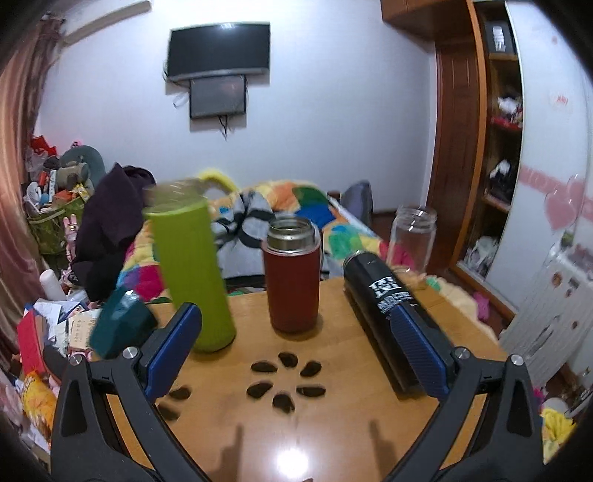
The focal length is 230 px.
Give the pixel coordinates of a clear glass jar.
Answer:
[413, 239]

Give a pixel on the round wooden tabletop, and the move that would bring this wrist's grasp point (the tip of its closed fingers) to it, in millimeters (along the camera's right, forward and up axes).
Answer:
(334, 419), offset (33, 22, -123)

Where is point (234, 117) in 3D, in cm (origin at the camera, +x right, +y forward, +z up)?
(-45.5, 145.2, 88.9)

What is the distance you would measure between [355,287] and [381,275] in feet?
0.132

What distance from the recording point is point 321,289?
338 mm

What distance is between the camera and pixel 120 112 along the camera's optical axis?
1108 millimetres

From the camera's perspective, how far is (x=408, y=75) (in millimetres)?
1630

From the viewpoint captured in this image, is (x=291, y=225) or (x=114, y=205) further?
(x=114, y=205)

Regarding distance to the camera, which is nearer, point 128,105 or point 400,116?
point 128,105

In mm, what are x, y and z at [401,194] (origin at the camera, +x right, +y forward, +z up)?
(1133, 2243, 486)

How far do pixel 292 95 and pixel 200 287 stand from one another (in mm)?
1724

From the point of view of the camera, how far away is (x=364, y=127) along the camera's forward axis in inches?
70.11

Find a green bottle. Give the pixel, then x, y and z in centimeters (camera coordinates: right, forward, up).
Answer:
(191,274), at (-9.5, 18.8, -3.2)

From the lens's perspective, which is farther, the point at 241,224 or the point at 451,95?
the point at 451,95

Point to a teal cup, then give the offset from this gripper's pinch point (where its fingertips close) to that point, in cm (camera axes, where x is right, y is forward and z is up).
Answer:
(121, 323), offset (-18.9, 4.8, -5.6)

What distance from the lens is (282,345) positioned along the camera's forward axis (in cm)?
24.0

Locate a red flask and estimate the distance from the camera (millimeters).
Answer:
[293, 276], 223 millimeters

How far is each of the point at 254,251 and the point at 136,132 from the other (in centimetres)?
156.8

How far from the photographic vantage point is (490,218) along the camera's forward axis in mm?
1243

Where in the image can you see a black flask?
(386,315)

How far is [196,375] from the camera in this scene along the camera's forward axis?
0.631 ft

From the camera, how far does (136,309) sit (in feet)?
0.649

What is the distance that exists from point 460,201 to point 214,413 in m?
2.467
